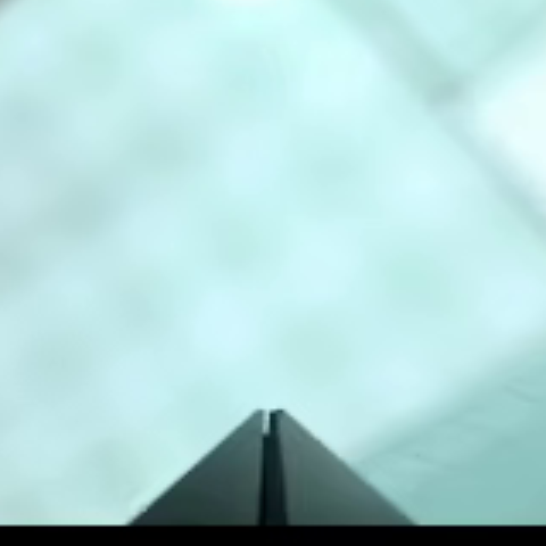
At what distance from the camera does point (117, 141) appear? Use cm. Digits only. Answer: 53.7
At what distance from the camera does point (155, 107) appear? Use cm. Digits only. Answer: 53.4
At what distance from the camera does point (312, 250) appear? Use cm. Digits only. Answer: 48.9
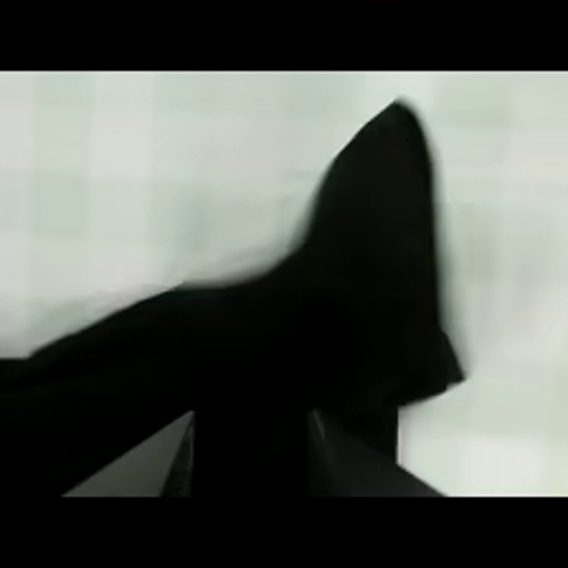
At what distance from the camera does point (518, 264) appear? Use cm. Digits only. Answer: 31.8
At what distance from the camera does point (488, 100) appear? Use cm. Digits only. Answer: 31.4
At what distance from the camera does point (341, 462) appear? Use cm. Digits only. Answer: 15.4
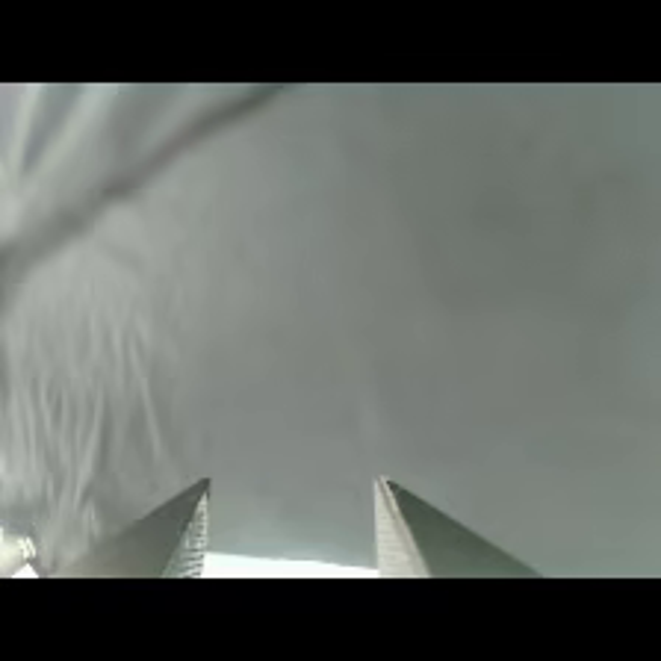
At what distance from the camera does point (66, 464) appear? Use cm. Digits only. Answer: 53.9
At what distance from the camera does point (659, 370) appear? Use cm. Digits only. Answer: 21.4
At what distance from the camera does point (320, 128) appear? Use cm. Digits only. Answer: 29.1
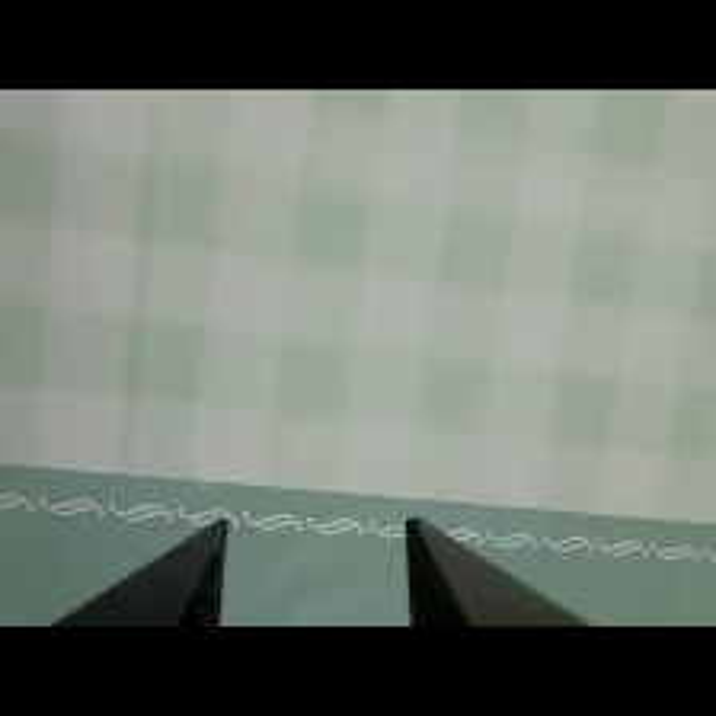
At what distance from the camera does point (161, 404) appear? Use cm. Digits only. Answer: 38.7
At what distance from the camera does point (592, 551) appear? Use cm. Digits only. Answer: 44.3
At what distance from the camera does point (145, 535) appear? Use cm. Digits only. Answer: 39.4
